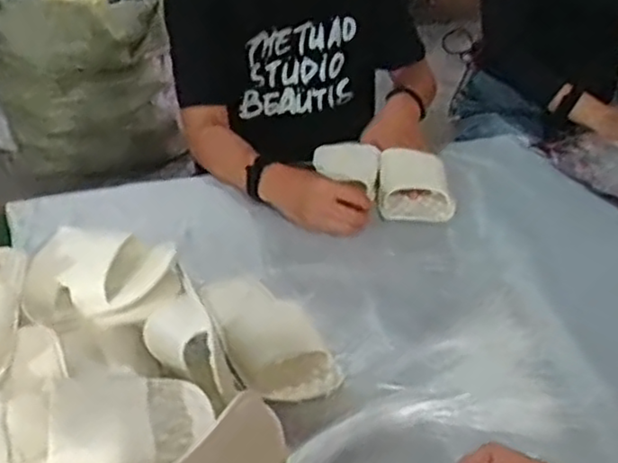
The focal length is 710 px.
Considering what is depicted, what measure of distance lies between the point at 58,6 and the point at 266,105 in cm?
128.3

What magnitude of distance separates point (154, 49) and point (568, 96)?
1.468 m

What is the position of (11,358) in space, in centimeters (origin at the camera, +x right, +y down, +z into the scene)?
(-26.6, 11.3, 63.1)

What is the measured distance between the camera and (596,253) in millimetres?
931

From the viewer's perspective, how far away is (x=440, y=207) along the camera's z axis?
1.021 meters

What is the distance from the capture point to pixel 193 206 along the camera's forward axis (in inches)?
40.40

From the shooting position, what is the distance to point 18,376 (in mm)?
619

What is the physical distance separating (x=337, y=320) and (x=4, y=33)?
2.191m

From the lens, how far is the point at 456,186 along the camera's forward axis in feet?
3.427

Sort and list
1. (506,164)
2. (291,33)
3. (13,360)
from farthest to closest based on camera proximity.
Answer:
(291,33), (506,164), (13,360)

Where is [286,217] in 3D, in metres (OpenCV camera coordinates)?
(-0.032, -0.021, 1.015)

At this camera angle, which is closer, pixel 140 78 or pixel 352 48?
pixel 352 48

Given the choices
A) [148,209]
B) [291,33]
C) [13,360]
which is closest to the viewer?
[13,360]

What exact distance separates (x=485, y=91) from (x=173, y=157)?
4.762ft

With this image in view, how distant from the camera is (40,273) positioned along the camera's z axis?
0.737 meters

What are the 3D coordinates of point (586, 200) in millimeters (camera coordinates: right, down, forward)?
(417, -46, 1057)

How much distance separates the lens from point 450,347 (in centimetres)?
75.6

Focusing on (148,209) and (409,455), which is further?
(148,209)

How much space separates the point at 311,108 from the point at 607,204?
2.075ft

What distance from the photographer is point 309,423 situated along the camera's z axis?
2.213 feet

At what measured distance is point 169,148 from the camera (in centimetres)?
265.0

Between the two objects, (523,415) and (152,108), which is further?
(152,108)

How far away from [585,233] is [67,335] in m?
0.689
